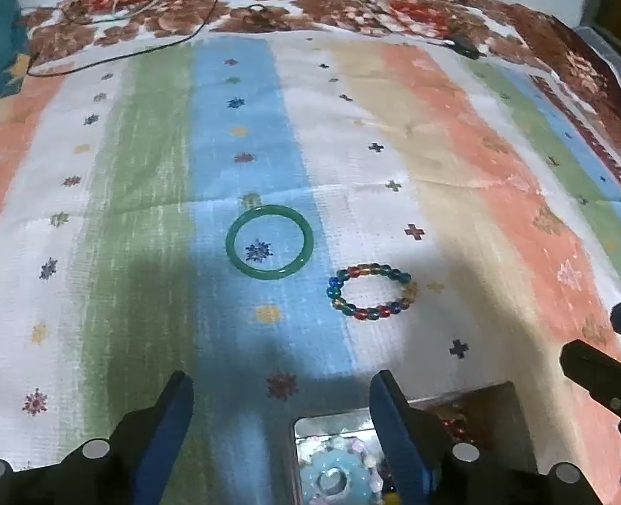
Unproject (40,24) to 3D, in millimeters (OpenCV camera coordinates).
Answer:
(-580, -537, 550)

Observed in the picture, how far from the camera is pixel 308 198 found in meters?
0.35

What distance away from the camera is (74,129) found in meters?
0.38

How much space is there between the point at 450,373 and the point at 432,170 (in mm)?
228

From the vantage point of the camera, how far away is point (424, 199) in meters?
0.36

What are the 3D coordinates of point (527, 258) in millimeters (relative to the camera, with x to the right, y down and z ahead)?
(228, 1, 343)

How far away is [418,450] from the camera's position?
0.07 metres

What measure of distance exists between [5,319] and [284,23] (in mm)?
668

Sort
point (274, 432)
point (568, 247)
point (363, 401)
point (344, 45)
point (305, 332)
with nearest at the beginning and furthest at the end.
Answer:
point (274, 432) → point (363, 401) → point (305, 332) → point (568, 247) → point (344, 45)

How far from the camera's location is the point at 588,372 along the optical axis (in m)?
0.12

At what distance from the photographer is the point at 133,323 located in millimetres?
252

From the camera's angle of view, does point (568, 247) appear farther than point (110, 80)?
No

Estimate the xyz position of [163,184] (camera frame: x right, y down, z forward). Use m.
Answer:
(-0.143, -0.069, 0.342)

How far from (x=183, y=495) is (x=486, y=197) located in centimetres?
40.2

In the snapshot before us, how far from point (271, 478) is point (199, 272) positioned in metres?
0.17

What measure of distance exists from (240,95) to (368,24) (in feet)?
1.33

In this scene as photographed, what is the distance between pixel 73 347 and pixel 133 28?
636 millimetres

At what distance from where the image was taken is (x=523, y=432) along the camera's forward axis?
0.18 metres

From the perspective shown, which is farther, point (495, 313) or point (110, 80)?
point (110, 80)

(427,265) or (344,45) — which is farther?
(344,45)

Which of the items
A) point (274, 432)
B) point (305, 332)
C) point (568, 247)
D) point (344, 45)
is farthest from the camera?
point (344, 45)

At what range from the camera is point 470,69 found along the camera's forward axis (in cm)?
61.7

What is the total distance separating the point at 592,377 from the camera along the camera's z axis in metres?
0.12
